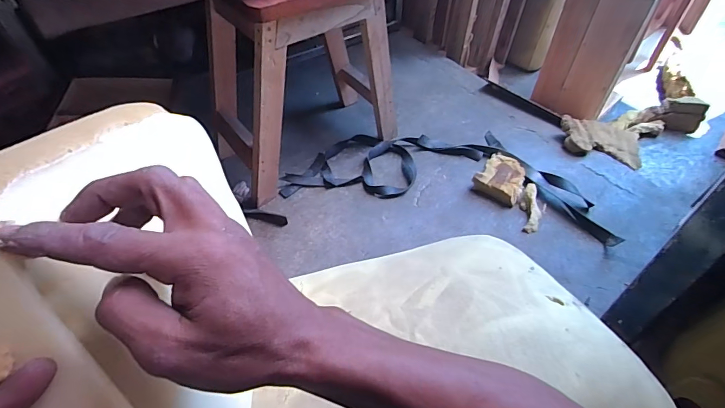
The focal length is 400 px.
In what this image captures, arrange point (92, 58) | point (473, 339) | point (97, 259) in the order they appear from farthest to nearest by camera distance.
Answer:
point (92, 58)
point (473, 339)
point (97, 259)

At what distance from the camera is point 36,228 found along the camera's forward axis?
0.649ft

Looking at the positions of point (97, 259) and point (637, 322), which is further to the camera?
point (637, 322)

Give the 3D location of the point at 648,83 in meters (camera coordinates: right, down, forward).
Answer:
(1.183, -0.497, 1.563)

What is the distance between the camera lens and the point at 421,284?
498 mm

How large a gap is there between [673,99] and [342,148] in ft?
4.23

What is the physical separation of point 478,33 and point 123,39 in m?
1.18

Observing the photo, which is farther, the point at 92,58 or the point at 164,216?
the point at 92,58

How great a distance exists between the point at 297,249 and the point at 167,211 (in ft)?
2.34

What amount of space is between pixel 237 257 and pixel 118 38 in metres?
1.28

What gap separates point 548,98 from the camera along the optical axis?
137.9 cm

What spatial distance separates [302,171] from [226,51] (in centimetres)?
33.9

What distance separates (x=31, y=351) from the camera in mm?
212

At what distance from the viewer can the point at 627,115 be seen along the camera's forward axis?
4.547ft

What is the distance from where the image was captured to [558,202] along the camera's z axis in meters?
1.00

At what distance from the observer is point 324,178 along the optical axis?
3.478 feet

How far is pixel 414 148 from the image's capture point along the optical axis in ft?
3.71

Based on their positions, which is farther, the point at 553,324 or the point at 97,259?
the point at 553,324

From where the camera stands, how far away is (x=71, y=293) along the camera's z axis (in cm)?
22.6

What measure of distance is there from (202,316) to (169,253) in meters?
0.03

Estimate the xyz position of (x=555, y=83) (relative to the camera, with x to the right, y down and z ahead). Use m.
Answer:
(0.679, -0.423, 1.350)

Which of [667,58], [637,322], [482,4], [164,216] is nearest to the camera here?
[164,216]

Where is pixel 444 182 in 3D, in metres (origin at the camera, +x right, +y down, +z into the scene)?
(0.221, -0.059, 1.060)
